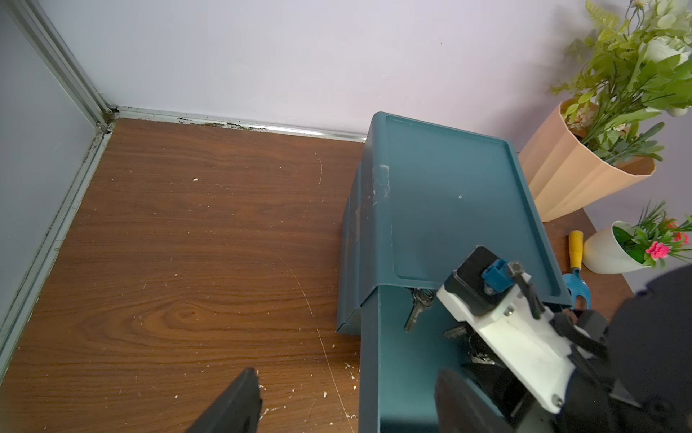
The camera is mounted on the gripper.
> Next: the surface at column 427, row 27 or the surface at column 184, row 138, which is closer to the camera?
surface at column 427, row 27
> Which is closer to where the photo was taken from, the surface at column 594, row 45 or the surface at column 604, row 16?
surface at column 604, row 16
> Between the surface at column 604, row 16 and the surface at column 594, row 45, how far is it (millimeters)? A rough figure will do.
91
> I want to know how far the surface at column 581, row 258 is from the surface at column 184, row 138. I need it in millimeters. A rough figure will do.
903
> What's the depth of the surface at column 581, row 258 in this frame (millimeters)? A rough figure will do.
551
> Estimate the camera's range to the surface at column 133, row 240. I need it in millimeters. A rough figure will do.
389
